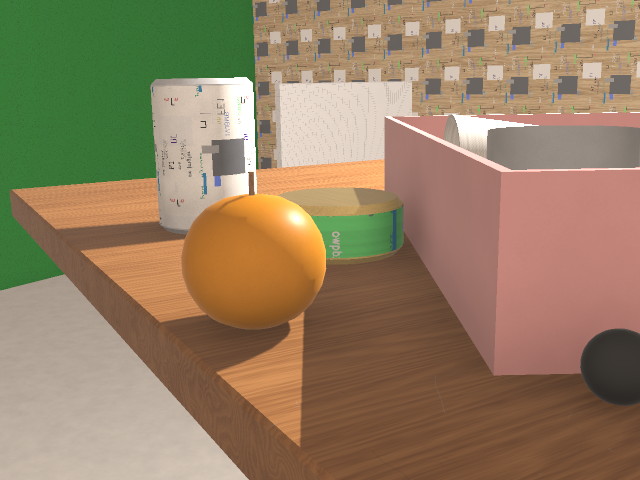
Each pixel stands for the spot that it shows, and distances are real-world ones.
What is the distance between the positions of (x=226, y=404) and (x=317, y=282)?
7.1cm

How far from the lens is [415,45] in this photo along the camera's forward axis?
14.246 feet

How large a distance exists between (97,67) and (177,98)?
385.8cm

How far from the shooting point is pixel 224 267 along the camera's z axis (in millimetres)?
289

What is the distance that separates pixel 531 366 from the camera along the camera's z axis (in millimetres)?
264

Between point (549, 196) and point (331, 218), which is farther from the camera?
point (331, 218)

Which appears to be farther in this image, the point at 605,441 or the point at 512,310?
the point at 512,310

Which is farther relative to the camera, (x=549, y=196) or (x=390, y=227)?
(x=390, y=227)

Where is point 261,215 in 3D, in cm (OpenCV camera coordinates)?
(-2.4, -1.0, 29.5)

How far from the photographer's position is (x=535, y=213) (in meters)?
0.251

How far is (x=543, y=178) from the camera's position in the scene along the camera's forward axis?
249mm

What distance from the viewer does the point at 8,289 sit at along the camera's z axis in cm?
376.6

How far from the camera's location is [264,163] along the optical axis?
522.9 centimetres

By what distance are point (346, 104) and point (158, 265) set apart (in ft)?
10.134

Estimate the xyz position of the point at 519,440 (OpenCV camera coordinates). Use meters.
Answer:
(0.060, 0.060, 0.216)

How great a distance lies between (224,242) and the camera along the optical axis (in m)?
0.290

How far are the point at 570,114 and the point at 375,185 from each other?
0.673 feet

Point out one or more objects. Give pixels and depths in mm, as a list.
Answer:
- ball (613, 366): 227 mm
